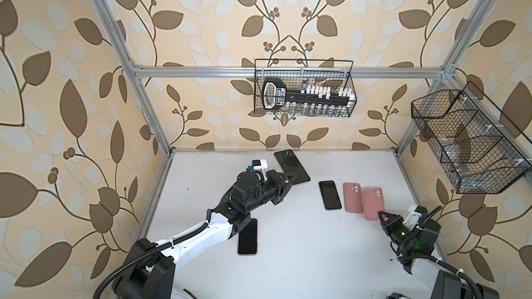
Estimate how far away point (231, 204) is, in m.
0.659
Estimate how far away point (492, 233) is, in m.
0.751
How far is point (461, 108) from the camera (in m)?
0.825
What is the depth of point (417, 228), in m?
0.677
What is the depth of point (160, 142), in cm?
120.0
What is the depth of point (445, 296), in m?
0.441
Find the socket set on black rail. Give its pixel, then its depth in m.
(275, 94), 0.845 m
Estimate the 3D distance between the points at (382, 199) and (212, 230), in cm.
67.6
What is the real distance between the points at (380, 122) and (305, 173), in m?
0.585
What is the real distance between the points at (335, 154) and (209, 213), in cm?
83.2
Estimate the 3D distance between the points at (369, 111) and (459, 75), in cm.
32.6
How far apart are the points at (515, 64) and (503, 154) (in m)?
0.251
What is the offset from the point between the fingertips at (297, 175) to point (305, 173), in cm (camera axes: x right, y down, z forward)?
2.9, -0.7, 1.4
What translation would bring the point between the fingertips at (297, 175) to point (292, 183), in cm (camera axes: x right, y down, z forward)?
-1.9, 2.2, -3.7
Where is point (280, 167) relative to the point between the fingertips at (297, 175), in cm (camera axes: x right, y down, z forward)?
-5.1, -2.5, 1.6
